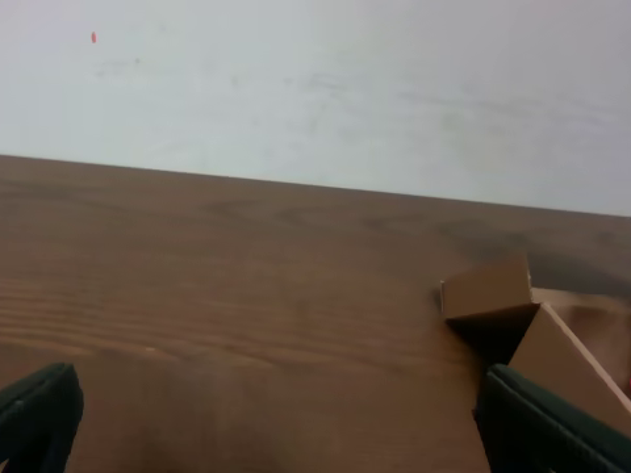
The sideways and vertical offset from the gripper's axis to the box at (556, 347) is 156 mm to the right and 86 mm down.
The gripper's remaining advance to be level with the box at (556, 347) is 113 mm.
